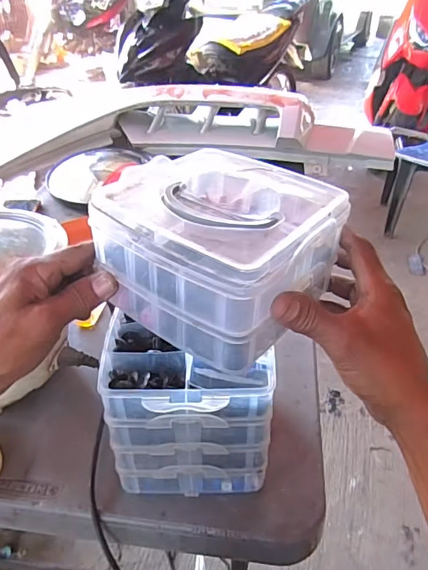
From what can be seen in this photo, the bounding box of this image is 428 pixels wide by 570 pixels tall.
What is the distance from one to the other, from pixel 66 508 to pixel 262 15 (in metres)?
2.335

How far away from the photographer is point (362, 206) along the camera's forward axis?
2.267 metres

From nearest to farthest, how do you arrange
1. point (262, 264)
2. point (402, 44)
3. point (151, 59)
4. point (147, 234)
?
point (262, 264), point (147, 234), point (151, 59), point (402, 44)

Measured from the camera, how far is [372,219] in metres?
2.139

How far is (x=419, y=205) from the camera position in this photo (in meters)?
2.303

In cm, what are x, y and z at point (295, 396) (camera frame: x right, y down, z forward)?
(9.7, 13.4, 53.8)

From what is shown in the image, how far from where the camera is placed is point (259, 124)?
1070mm

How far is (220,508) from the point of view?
43.1 centimetres

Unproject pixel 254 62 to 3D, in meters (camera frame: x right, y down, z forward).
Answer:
(0.190, -1.042, 2.103)

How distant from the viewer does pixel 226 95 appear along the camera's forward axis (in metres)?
1.026

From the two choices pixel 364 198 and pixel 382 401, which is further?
pixel 364 198

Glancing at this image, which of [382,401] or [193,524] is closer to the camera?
[382,401]

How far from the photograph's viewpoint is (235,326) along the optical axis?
0.288 metres

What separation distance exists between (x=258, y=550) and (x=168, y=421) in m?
0.154

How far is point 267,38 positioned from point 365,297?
2.108 meters

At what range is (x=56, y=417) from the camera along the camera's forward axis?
1.728ft

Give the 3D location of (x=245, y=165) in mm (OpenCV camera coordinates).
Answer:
(27, -104, 389)

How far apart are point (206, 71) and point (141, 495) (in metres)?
2.053

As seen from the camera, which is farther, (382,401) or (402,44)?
(402,44)

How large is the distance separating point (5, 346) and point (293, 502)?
0.310 metres

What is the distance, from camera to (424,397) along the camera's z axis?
0.952 ft

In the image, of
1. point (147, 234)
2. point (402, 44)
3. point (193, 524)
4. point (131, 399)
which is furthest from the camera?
point (402, 44)

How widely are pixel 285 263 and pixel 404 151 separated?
1935mm
